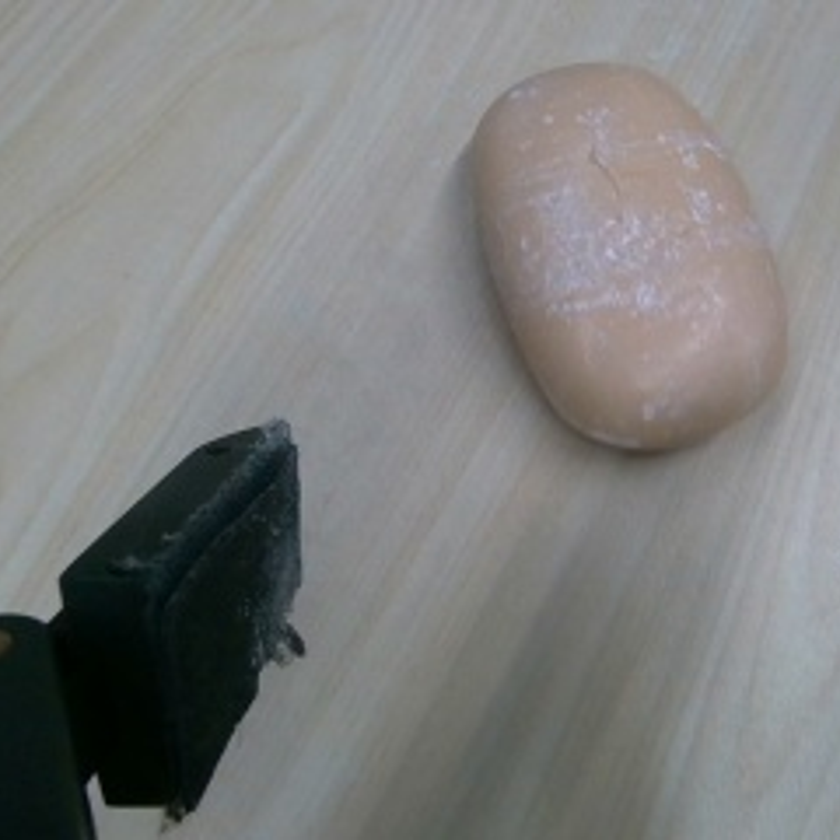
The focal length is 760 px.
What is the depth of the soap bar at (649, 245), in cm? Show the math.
Actual span ≈ 5.6 cm
Edge pixels: (503, 302), (748, 207)
Span in pixels = √((748 − 503)² + (302 − 207)²) = 263 px
Depth = focal length × actual span ÷ span in pixels = 760 × 5.6 ÷ 263 = 16.2 cm
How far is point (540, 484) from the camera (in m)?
0.164
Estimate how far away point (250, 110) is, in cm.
19.6
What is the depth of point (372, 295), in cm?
17.9
